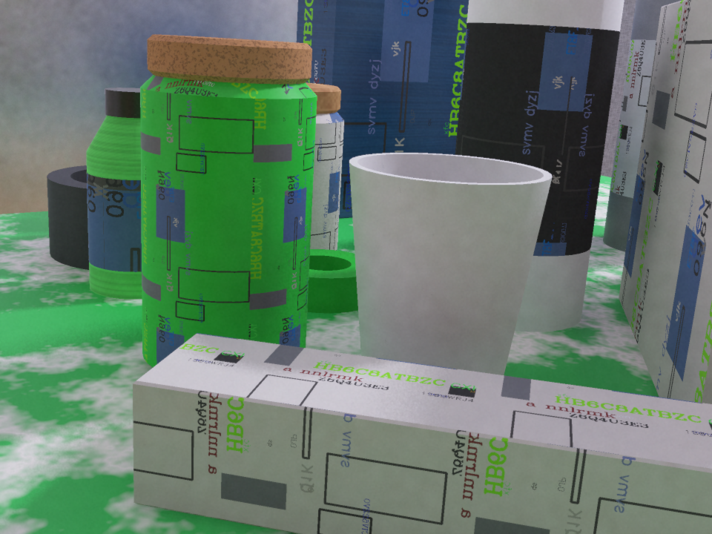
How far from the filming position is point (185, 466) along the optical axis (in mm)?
246

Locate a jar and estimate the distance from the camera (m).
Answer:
[225,190], 0.311 m

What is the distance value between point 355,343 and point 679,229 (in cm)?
15.2

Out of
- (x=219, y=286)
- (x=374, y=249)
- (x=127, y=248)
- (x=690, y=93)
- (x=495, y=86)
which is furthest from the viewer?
(x=127, y=248)

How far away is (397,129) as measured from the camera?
68.1 cm

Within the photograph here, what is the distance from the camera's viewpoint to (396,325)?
302 millimetres

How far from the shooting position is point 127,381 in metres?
0.34

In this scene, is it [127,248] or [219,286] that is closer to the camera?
[219,286]

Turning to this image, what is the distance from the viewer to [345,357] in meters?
0.27

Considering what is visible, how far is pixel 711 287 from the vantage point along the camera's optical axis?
0.29 metres

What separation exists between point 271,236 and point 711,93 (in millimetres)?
175

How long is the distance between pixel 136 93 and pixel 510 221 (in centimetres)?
22.6

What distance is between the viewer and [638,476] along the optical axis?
21.6 centimetres

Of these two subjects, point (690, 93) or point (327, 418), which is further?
point (690, 93)

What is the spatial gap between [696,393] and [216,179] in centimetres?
18.7

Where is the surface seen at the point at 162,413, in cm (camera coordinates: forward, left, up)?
(24.3, 5.6, -4.2)

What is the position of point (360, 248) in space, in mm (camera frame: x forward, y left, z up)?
(308, -2, 7)

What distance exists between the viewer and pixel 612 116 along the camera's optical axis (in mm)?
4034
